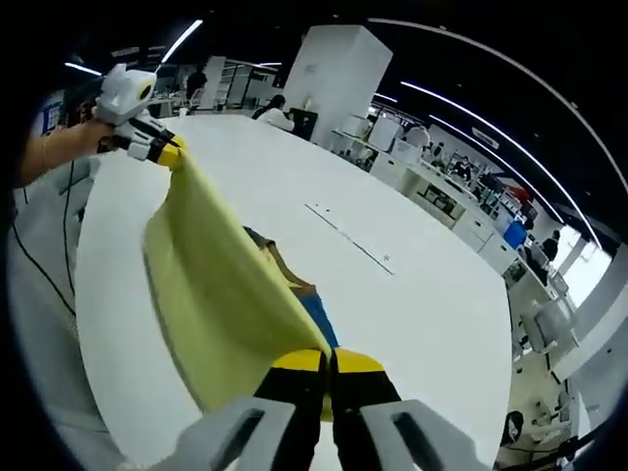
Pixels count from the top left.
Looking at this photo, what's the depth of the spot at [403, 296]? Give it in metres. around 0.395 m
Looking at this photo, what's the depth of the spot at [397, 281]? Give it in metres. around 0.428 m
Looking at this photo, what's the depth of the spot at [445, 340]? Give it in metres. around 0.338 m
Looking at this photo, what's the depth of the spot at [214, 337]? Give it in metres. around 0.170 m
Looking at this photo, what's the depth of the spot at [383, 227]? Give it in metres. around 0.598 m
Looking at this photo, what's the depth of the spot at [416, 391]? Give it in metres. around 0.242 m
